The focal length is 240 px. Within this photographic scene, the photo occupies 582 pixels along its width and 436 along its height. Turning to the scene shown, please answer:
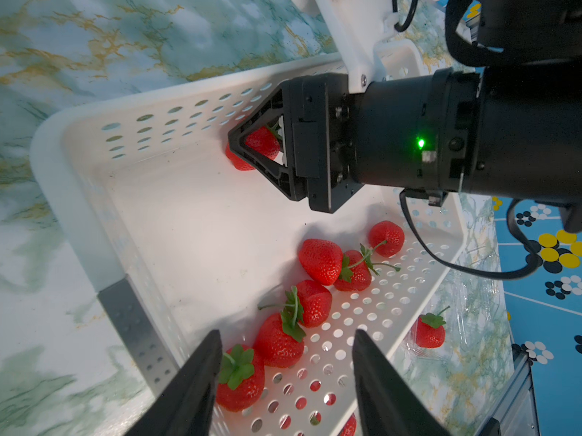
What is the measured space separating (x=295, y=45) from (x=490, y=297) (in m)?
0.58

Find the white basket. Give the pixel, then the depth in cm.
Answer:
(73, 196), 9.0 cm

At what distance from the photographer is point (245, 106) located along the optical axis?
0.17 meters

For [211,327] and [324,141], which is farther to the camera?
[211,327]

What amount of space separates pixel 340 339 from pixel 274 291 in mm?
68

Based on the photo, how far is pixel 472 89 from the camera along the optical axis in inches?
4.31

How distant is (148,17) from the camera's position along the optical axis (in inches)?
6.94

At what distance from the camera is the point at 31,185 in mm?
139

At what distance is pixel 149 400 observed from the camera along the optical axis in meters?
0.17

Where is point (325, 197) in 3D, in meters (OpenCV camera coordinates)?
(0.019, -0.011, 0.135)

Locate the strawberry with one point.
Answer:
(260, 145)

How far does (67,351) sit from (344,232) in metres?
0.25

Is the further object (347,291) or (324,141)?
(347,291)

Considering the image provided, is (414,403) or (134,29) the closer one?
(414,403)

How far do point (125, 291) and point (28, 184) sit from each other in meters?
0.11

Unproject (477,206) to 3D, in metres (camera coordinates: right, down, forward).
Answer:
(0.377, -0.023, 0.511)

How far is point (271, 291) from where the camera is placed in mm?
231

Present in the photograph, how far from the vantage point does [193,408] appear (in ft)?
0.24

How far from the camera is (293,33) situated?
25.7cm
